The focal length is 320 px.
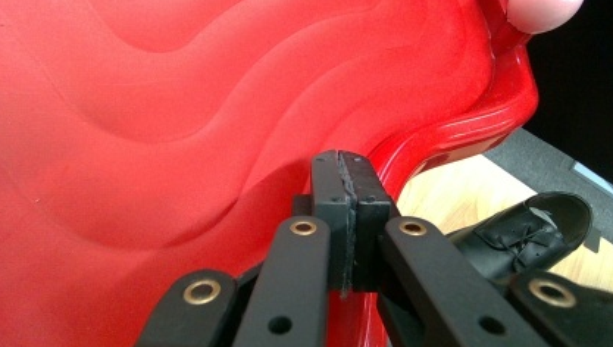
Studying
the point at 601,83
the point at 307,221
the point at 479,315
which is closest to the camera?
the point at 479,315

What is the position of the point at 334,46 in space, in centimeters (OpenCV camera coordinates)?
(1.3, -6.1, 15.1)

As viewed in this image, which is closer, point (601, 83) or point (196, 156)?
point (196, 156)

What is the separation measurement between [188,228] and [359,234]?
73mm

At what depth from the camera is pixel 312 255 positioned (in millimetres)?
65

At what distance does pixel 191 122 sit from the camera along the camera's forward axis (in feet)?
0.41

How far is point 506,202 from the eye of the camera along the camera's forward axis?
525mm

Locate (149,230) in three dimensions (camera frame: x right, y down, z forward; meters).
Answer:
(-0.059, 0.021, 0.118)

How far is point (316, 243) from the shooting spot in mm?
69

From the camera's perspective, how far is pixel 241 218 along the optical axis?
0.13 m

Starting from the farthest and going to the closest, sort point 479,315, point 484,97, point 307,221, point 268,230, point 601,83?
point 601,83 → point 484,97 → point 268,230 → point 307,221 → point 479,315

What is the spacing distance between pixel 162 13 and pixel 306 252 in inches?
4.06

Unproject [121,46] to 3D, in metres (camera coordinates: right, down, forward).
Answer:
(-0.065, -0.045, 0.111)

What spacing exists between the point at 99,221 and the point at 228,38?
0.277 ft

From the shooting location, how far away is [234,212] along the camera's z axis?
0.13 meters

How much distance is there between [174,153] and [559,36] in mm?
1285

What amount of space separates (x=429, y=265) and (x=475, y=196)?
0.52 meters

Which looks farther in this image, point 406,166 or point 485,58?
point 485,58

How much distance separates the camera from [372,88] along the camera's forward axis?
15.8cm

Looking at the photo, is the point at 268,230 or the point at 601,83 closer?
the point at 268,230

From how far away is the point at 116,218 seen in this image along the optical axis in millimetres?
114

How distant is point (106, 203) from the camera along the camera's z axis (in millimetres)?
112

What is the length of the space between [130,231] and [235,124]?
0.06m
